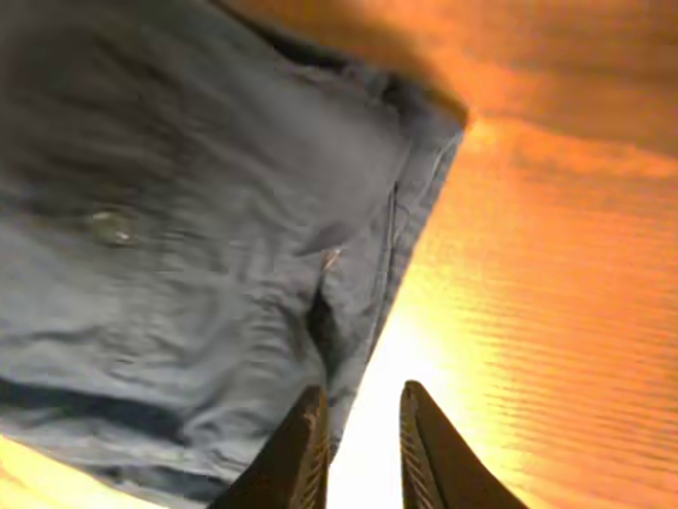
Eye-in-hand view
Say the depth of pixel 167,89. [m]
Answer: 0.25 m
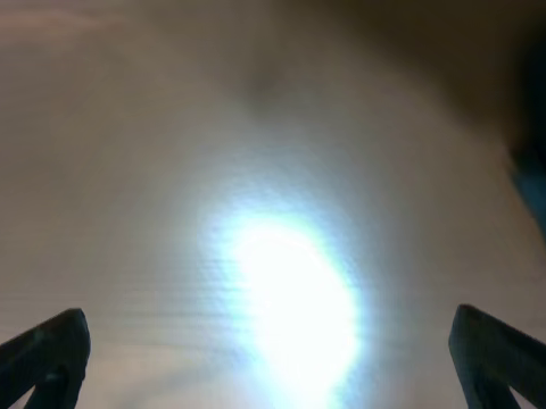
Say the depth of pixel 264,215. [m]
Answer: 0.18 m
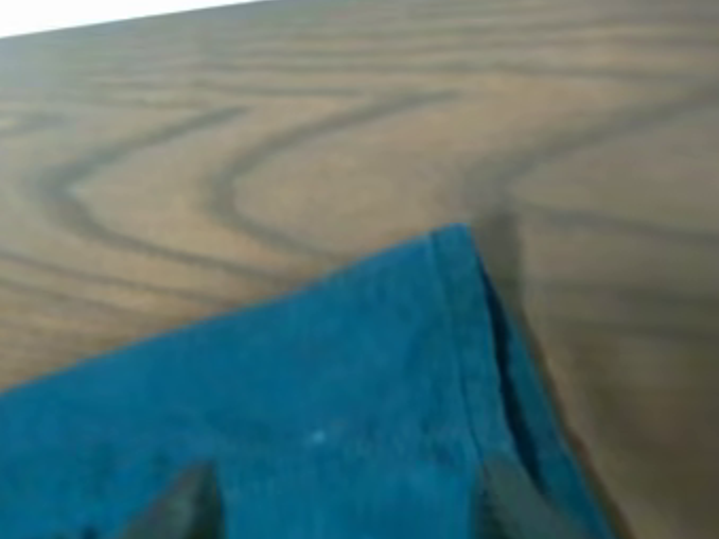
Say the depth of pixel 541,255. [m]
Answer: 0.22 m
